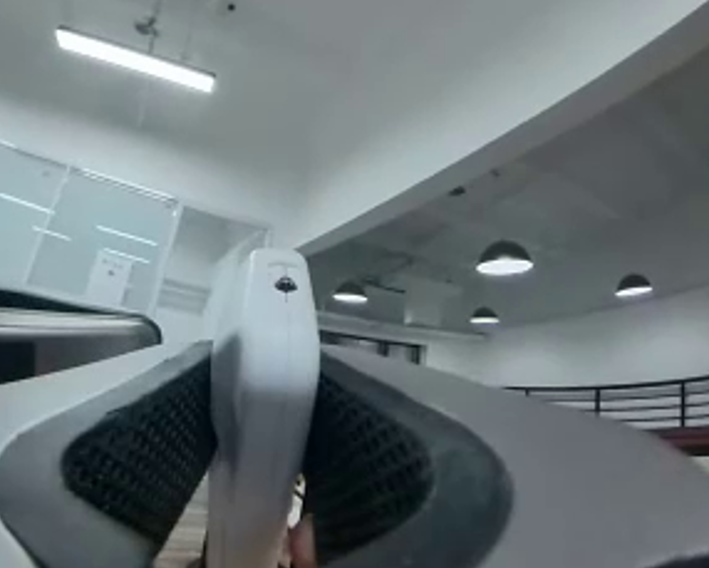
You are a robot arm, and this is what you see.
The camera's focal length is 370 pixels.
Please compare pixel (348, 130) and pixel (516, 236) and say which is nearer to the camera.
pixel (348, 130)
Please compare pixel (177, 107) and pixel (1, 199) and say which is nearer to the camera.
pixel (1, 199)
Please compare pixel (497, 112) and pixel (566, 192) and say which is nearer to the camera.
pixel (497, 112)
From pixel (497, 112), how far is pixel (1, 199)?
~13.1 ft
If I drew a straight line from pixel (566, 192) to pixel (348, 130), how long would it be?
~11.7 ft
